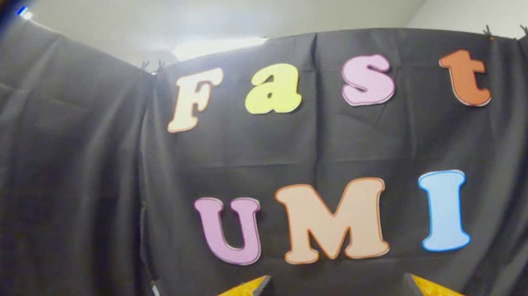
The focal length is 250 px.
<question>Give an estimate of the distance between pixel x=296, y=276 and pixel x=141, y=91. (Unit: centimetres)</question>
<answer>around 127.3 centimetres</answer>
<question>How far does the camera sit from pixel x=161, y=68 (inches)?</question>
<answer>around 53.5 inches</answer>
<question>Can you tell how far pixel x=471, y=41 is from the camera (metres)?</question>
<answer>around 0.672 metres</answer>
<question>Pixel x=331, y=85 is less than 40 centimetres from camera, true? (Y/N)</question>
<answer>N</answer>
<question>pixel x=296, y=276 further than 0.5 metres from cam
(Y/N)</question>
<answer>Y</answer>
